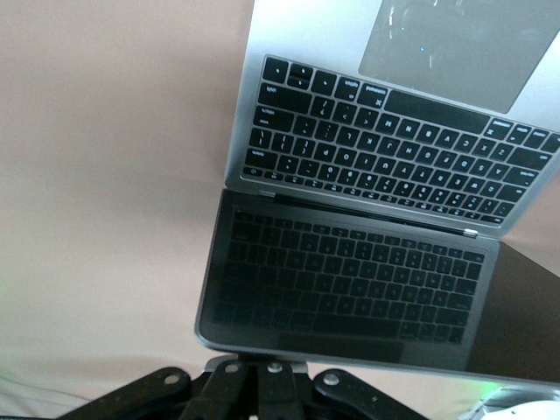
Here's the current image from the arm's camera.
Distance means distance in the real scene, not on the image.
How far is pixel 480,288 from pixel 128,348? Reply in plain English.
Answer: Just about 0.421 metres.
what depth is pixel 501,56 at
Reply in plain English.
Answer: Looks like 0.254 metres.
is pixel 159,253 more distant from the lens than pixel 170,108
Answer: yes
